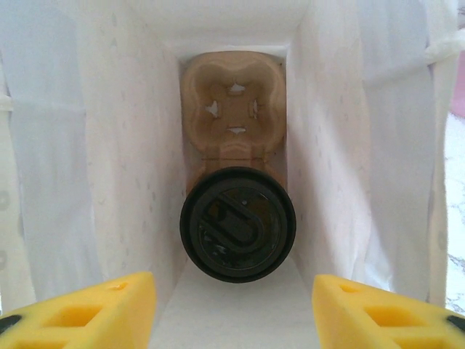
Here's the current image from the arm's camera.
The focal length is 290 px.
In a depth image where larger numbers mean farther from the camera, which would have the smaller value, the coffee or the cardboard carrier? the coffee
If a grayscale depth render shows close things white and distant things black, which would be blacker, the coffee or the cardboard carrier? the cardboard carrier
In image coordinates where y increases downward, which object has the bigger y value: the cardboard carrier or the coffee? the coffee
